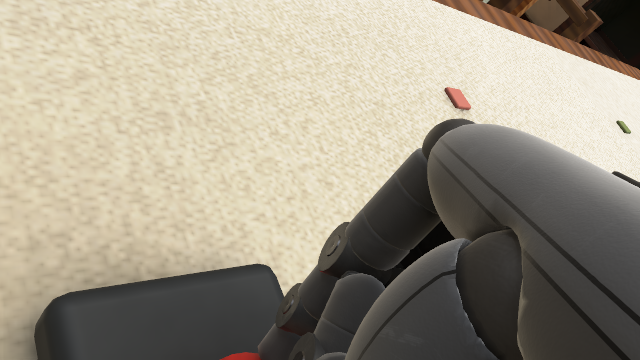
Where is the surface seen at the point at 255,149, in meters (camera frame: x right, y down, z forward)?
(-0.036, -0.017, 0.286)

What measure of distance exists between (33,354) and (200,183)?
0.343 feet

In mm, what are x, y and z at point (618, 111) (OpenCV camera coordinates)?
(504, -116, 871)

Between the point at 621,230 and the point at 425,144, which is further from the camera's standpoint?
the point at 425,144

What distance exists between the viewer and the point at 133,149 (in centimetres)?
23.7

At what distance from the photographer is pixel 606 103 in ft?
2.798

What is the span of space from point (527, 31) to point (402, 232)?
823 mm

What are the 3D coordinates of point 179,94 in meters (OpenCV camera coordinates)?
(-0.075, -0.046, 0.276)

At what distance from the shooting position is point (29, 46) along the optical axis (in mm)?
236

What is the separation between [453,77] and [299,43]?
0.205 metres

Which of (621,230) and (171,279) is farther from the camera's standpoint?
(171,279)

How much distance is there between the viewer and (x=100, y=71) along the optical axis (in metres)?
0.253

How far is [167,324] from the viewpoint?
0.174m

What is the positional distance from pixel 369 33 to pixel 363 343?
0.404 metres

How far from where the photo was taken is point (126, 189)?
223mm

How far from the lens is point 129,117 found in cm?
24.7

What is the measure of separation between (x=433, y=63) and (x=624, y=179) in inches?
17.11

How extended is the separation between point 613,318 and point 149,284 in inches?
6.00

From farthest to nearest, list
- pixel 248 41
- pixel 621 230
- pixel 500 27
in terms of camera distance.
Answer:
pixel 500 27 → pixel 248 41 → pixel 621 230

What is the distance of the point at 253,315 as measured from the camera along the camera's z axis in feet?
0.640

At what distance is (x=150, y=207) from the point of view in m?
0.225

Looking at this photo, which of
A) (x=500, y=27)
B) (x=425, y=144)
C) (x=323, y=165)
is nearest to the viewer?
(x=425, y=144)

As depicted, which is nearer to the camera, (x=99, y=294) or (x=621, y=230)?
(x=621, y=230)
